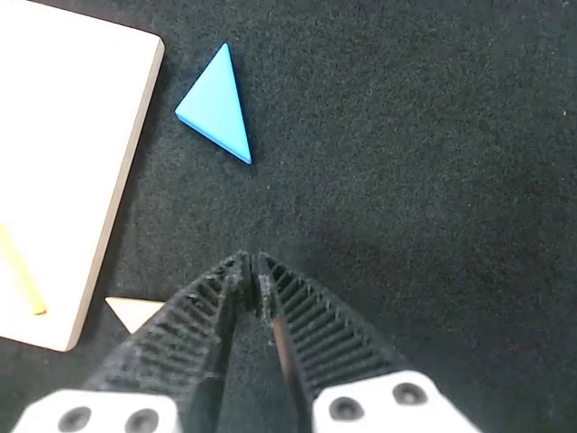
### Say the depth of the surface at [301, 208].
Its depth is about 16.0 centimetres.

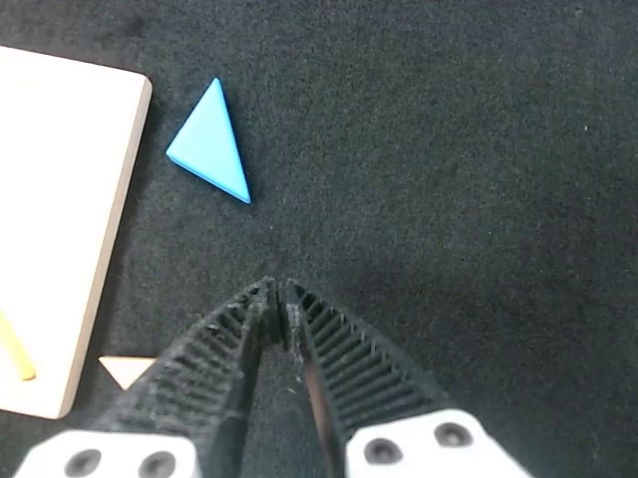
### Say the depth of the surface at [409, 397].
Its depth is about 8.9 centimetres.

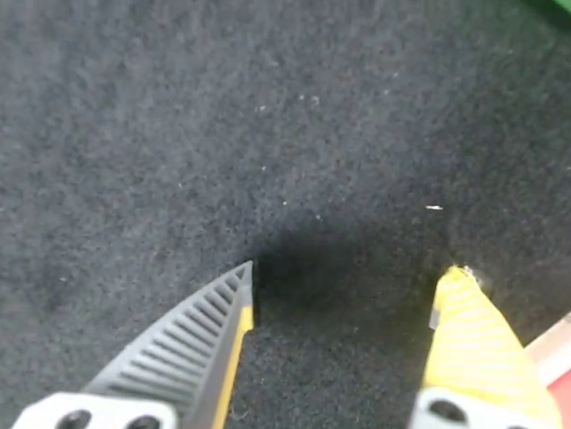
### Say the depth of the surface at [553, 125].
Its depth is about 10.7 centimetres.

